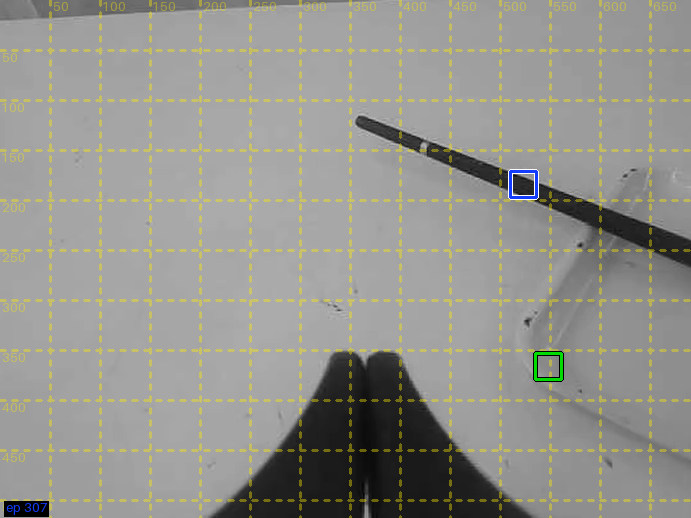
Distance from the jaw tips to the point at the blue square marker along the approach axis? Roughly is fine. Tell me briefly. Approx. 10 in.
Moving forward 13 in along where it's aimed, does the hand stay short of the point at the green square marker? no
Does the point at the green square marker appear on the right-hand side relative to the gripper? yes
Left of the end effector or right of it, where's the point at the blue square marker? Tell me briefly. Right, as far as I can tell.
